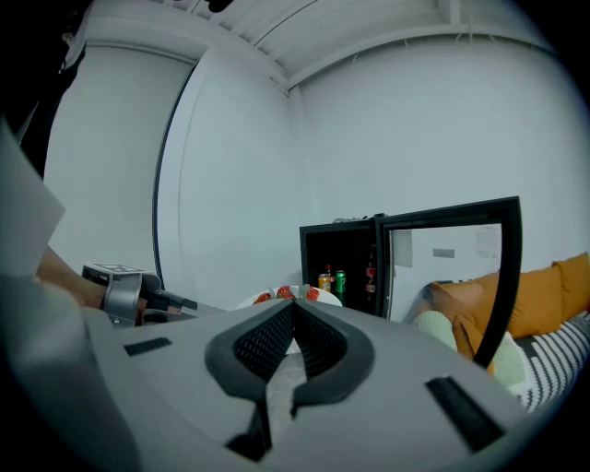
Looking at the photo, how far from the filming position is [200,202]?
0.601 m

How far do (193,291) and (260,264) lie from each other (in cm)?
39.8

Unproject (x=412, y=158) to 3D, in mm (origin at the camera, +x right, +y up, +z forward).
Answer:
(688, 444, 616)

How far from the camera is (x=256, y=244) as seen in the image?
81.4 centimetres

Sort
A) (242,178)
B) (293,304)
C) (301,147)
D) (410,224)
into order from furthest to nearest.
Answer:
(301,147)
(242,178)
(410,224)
(293,304)

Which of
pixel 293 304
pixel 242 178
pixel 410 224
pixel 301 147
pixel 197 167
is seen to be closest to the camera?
pixel 293 304

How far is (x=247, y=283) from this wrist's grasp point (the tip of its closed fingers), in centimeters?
73.6

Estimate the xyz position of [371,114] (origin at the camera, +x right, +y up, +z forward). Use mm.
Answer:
(540, 841, 733)

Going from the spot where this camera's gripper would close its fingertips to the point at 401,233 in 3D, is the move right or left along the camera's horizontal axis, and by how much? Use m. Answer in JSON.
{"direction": "right", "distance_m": 0.328}

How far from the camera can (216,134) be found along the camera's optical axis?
65.1 cm

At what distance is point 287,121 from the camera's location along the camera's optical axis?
1.101 m

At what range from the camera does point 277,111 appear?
1015 millimetres

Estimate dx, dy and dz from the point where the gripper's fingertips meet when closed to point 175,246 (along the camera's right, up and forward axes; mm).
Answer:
(-526, -5, 400)

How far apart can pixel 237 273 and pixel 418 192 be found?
1.118 meters

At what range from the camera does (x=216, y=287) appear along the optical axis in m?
0.623

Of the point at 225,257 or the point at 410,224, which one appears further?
the point at 225,257

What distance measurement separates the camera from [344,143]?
35.24 inches

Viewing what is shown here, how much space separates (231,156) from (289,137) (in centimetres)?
63.6

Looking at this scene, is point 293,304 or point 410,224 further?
point 410,224

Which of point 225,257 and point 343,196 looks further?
point 343,196

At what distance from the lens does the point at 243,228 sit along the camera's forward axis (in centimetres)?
76.4

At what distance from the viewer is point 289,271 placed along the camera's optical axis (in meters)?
0.981

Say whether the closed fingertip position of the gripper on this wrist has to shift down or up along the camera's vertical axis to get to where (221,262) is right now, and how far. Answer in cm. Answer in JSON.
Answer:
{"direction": "down", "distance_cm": 9.5}

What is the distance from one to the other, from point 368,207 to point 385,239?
49.7 cm

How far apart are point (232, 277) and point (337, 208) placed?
31.84 inches

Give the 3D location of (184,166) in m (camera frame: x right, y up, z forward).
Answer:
(-0.546, 0.332, 0.542)

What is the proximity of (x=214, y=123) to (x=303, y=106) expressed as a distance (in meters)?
0.999
